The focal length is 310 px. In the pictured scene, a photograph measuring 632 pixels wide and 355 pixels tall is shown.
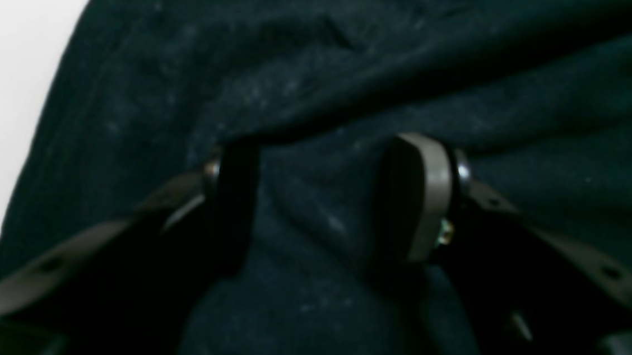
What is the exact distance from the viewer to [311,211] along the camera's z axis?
108 mm

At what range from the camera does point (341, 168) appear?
10.8 cm

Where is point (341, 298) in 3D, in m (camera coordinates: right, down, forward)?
(0.009, 0.042, 0.105)

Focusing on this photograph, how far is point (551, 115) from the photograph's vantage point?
0.11m

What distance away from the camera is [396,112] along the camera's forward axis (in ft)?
0.36

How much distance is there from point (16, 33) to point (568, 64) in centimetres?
21.1

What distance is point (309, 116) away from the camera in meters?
0.11

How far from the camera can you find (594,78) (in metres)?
0.11

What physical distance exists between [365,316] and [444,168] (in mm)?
58

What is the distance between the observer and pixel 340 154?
0.11 metres

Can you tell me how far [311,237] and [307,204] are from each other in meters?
0.01

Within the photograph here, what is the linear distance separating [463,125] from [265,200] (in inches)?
3.00

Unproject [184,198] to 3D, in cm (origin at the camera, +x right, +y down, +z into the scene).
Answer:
(-3.4, 0.5, 8.0)

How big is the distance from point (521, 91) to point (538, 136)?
0.02m

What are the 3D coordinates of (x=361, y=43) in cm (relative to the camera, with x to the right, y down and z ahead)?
(1.6, -4.8, 10.8)

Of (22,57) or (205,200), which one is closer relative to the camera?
(205,200)

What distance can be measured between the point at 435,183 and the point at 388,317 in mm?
54

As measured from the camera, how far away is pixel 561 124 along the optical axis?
0.11 meters

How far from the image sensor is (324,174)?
0.358 ft
